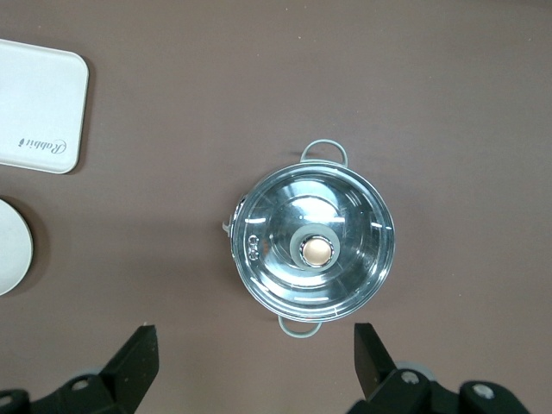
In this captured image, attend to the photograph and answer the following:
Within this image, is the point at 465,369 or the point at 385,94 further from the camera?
the point at 465,369

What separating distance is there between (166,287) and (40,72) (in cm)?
45.6

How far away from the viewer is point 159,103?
60.8cm

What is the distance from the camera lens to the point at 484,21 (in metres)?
0.59

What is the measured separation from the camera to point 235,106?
60.8cm

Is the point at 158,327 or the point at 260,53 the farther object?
the point at 158,327

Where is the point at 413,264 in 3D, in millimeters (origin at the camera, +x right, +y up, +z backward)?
(257, -106, -630)

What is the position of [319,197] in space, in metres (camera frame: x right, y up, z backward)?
(0.074, 0.020, -0.598)

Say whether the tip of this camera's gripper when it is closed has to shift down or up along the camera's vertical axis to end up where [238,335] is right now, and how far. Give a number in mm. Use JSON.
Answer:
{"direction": "down", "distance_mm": 187}

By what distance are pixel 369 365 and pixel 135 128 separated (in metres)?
0.61

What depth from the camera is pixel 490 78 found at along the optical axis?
60.1cm

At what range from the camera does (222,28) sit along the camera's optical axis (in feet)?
1.96

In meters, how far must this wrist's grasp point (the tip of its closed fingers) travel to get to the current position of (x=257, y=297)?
0.35

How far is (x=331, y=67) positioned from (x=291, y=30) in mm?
97

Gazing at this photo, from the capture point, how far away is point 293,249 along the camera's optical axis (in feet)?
1.52

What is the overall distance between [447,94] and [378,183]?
0.667 ft

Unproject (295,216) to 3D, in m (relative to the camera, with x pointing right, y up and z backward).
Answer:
(0.031, -0.015, -0.601)

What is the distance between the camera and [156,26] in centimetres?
59.6

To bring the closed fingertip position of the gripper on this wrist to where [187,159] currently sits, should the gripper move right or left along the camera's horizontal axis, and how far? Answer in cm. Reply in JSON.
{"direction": "left", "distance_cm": 15.6}

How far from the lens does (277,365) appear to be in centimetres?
64.8

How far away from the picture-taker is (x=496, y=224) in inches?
24.53

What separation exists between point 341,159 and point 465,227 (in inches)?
10.52

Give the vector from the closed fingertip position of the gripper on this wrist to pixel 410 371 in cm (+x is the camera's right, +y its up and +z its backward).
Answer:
(5.3, 0.7, 5.7)

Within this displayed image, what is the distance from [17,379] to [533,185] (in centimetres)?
106.0
